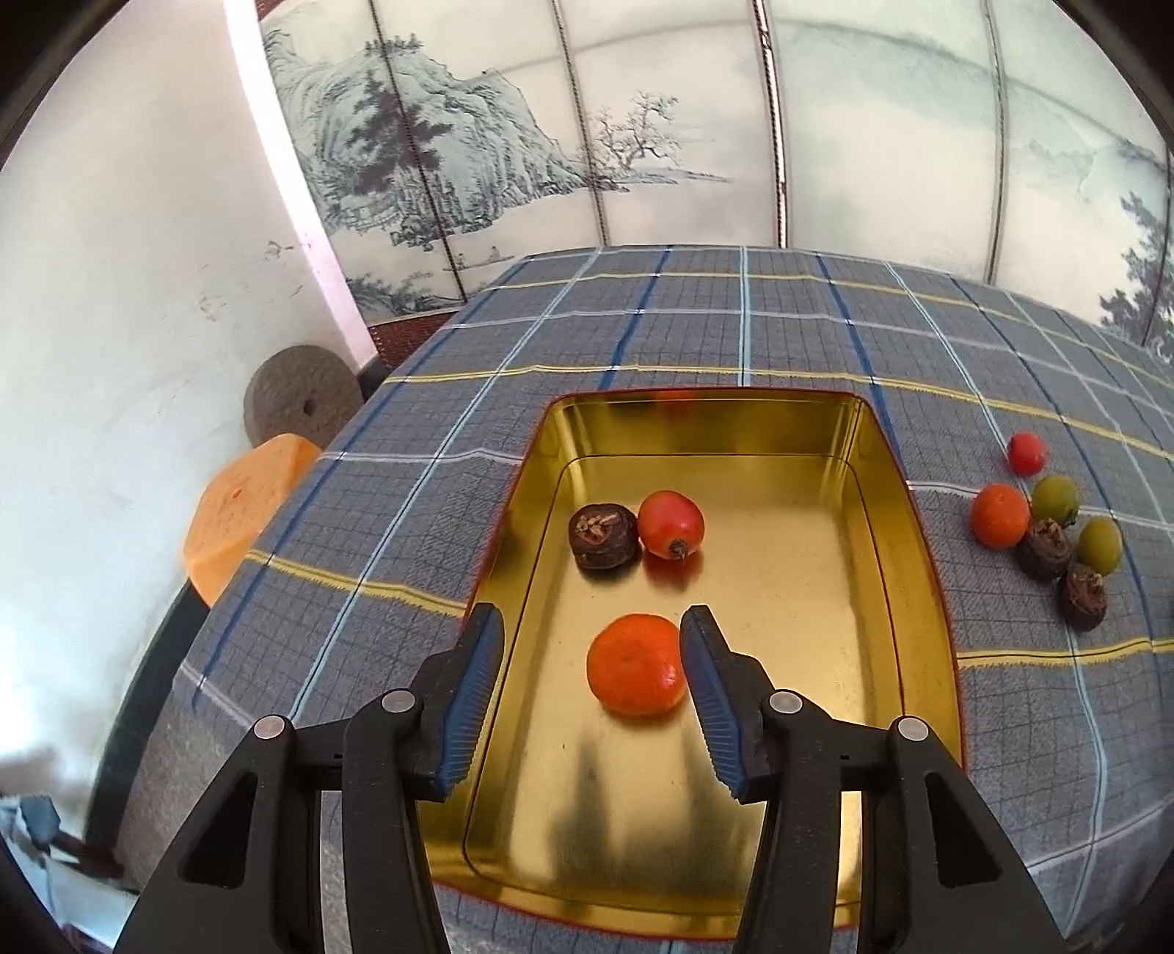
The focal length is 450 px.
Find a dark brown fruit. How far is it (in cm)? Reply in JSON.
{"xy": [604, 536], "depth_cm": 21.1}
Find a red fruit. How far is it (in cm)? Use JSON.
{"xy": [670, 523], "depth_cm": 20.2}
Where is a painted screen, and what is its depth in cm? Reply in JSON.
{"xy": [661, 111], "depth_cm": 69.4}
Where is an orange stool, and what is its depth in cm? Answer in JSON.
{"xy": [235, 507], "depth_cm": 61.6}
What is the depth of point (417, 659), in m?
0.206
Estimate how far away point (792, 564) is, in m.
0.204
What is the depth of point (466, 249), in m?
1.175
